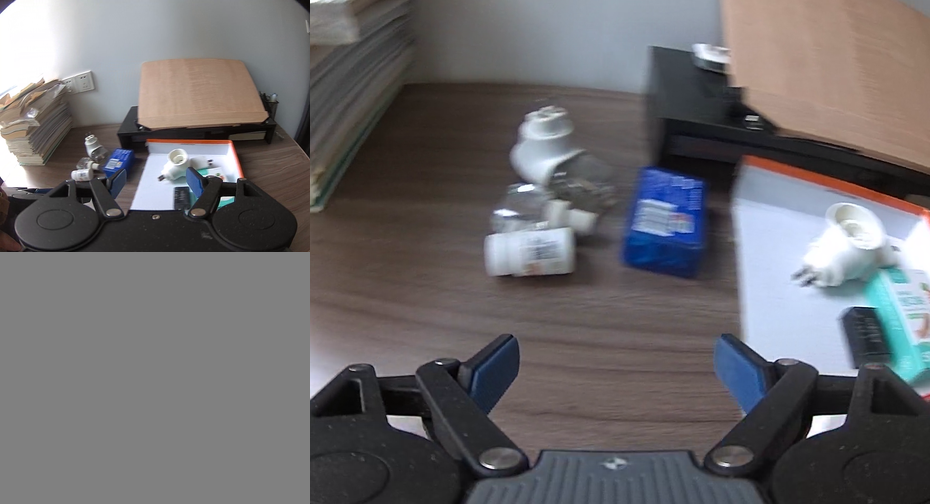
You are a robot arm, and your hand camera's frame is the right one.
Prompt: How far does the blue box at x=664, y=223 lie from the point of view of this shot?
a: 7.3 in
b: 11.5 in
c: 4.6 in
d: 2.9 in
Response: b

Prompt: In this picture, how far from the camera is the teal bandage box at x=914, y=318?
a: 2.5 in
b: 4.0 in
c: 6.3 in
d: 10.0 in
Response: d

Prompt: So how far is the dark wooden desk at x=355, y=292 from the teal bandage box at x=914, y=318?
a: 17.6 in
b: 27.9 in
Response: a

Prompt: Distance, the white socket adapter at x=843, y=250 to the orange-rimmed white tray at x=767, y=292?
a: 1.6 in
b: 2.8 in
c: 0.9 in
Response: b

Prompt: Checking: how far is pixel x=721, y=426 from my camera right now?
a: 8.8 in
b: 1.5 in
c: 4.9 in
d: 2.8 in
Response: a

